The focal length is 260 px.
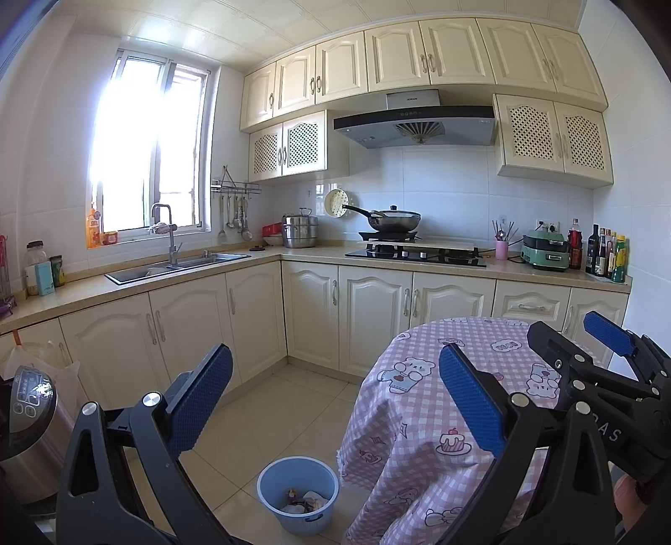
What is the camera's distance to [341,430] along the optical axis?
1124 mm

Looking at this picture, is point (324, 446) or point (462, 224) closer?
point (324, 446)

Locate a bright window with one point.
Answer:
(146, 142)

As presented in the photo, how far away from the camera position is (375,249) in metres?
1.555

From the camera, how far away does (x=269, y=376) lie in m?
1.572

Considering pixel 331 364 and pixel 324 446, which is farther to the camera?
pixel 331 364

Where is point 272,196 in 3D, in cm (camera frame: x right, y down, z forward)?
(-56.4, -68.5, 222.5)

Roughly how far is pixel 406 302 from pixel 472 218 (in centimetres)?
78.5

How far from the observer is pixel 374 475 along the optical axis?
484 millimetres

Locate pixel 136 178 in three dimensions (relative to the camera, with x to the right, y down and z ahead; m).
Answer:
(-1.310, -0.624, 1.256)

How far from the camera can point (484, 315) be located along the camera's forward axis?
106.5cm

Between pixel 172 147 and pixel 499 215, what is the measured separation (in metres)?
2.322

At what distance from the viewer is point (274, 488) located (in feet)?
2.083

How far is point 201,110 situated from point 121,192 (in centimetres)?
90.5

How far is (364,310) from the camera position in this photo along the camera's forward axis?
1.375m

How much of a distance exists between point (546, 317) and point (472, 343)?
729mm

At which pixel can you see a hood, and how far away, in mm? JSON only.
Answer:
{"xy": [414, 124], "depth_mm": 1241}

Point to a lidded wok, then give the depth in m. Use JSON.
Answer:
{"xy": [392, 220], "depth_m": 1.432}

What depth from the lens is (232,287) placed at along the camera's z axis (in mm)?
1273

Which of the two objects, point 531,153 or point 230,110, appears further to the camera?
point 230,110
